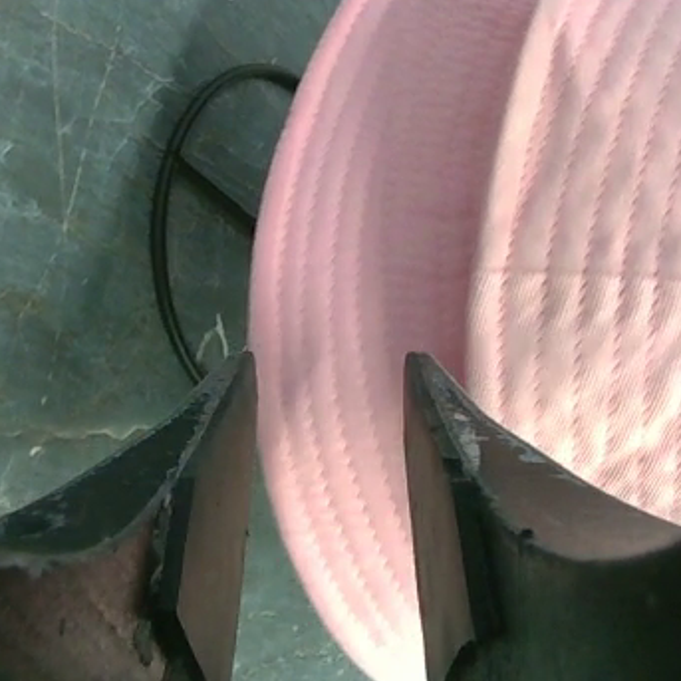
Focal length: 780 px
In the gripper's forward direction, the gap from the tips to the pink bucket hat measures twenty-six millimetres.
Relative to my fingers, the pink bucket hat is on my right.
